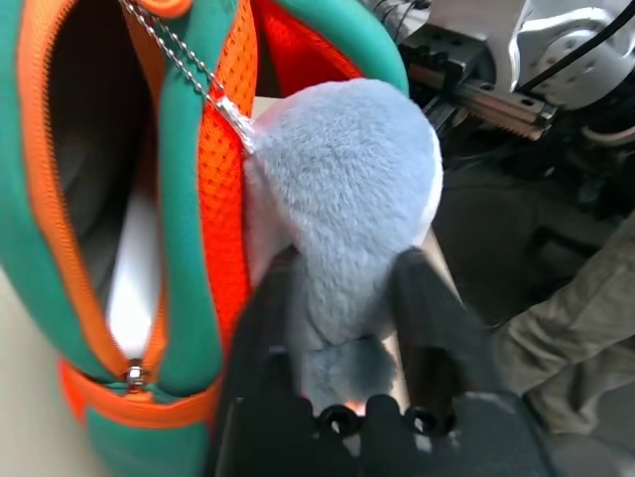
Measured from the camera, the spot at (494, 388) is 0.069 meters away.
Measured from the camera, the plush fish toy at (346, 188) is 0.109 meters away.
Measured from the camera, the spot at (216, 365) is 0.146 meters away.
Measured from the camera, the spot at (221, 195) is 0.128 meters away.
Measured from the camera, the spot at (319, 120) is 0.113 meters away.
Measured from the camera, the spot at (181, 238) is 0.126 meters away.
